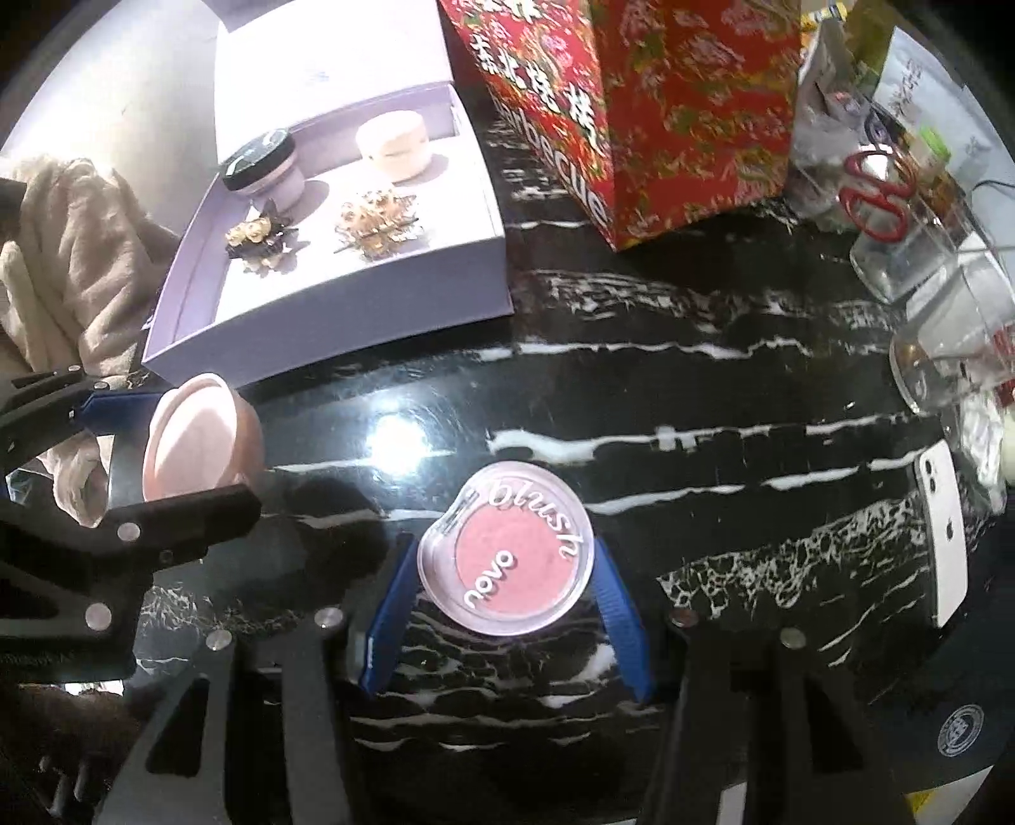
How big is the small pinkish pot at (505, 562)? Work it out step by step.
Physical size ≈ 5.5 cm
Edges: (456, 621), (567, 485)
Size in pixels = √((567 − 456)² + (621 − 485)²) = 176 px
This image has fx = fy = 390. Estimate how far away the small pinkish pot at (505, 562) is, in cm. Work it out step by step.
Depth = focal length × physical size / size in pixels = 390 × 5.5 / 176 = 12.2 cm
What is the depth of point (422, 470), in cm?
18.6
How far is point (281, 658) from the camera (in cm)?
6.4
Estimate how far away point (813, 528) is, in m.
0.16
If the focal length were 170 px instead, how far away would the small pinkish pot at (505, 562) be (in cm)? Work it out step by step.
Depth = focal length × physical size / size in pixels = 170 × 5.5 / 176 = 5.3 cm
